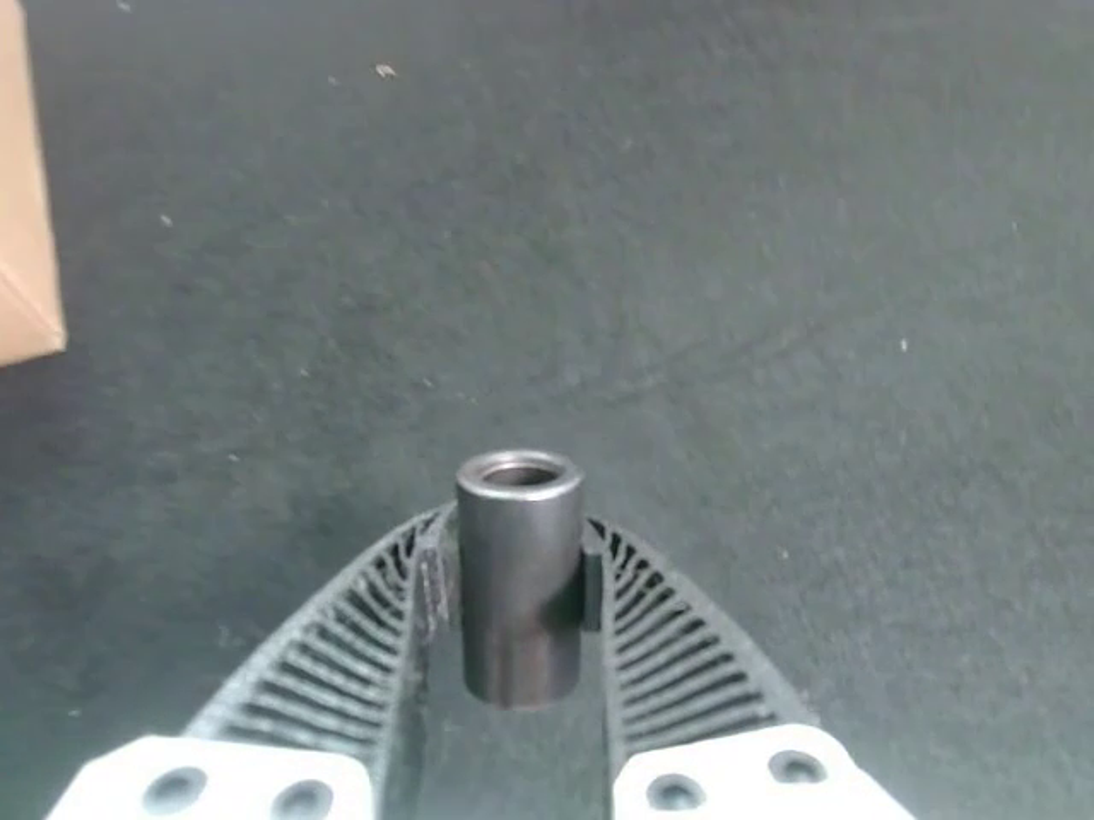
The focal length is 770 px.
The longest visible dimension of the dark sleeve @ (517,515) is 4.1 centimeters.
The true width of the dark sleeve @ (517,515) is 1.9 centimeters.
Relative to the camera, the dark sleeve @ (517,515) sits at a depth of 11.3 centimeters.
